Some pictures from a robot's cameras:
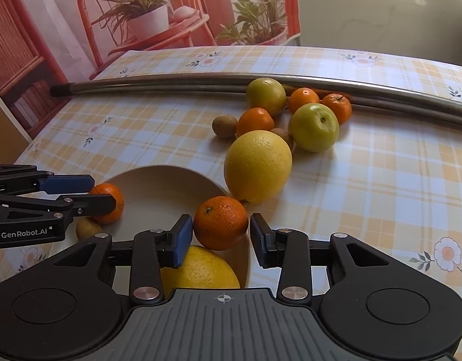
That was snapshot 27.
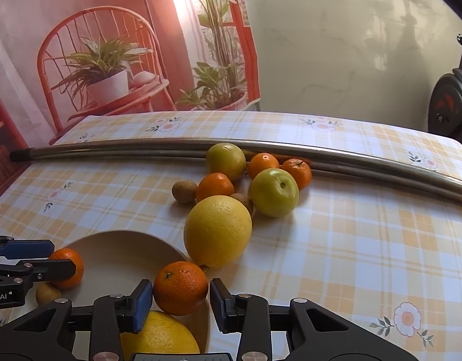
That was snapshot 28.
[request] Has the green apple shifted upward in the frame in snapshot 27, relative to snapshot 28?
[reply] yes
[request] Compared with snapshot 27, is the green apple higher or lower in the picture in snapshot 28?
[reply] lower
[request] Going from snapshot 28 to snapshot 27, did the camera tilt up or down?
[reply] down
